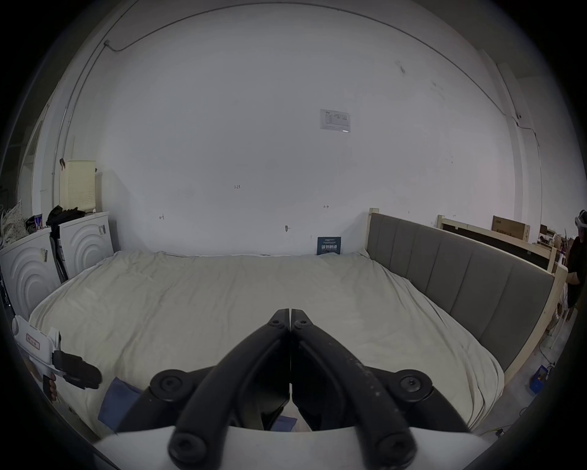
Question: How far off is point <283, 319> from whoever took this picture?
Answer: The camera is 3.7 inches from point <283, 319>.

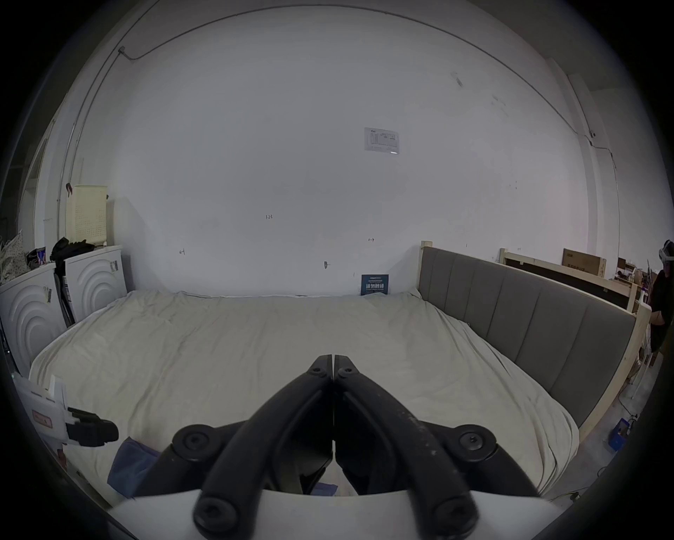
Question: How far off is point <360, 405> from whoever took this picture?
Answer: The camera is 2.5 inches from point <360, 405>.

